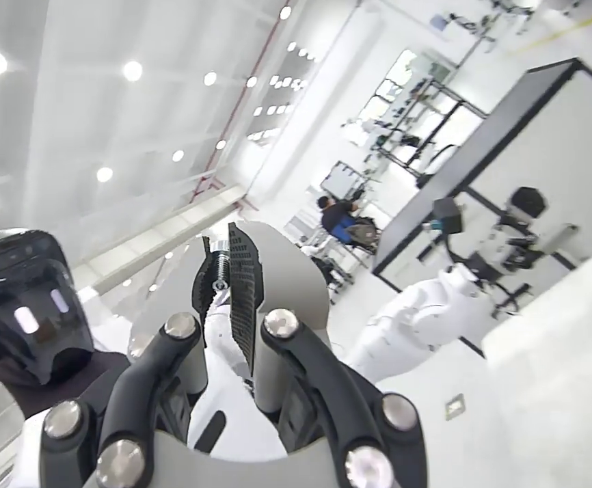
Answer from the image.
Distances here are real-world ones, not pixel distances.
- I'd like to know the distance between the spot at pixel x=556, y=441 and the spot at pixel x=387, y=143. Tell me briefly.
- About 3.48 m apart.
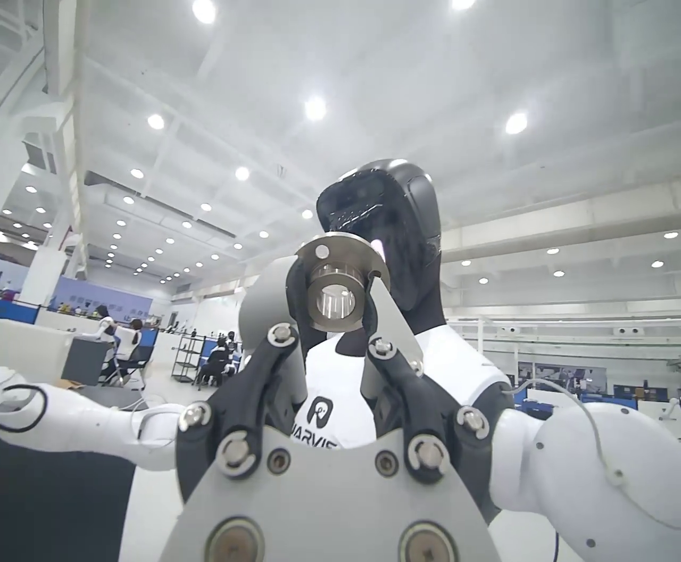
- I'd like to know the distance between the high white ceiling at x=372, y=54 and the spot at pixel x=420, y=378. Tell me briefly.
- About 4.59 m apart.
